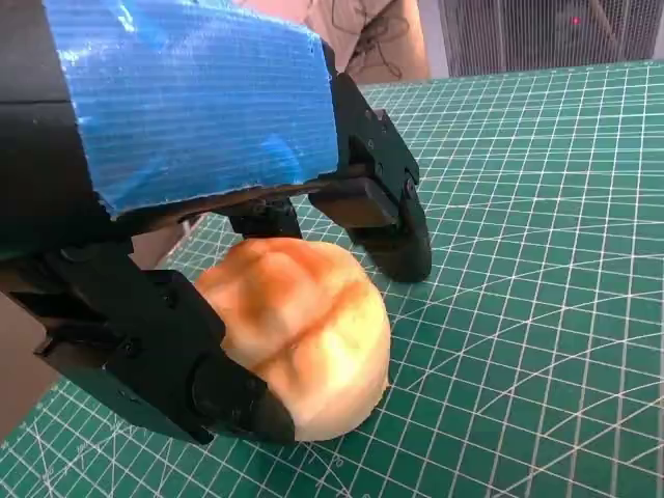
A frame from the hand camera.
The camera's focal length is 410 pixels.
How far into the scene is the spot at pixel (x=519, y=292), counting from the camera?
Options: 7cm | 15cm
15cm

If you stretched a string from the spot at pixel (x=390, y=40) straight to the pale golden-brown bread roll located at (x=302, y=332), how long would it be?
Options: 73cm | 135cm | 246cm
246cm

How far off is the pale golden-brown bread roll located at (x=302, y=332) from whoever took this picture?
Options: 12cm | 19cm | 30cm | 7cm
12cm

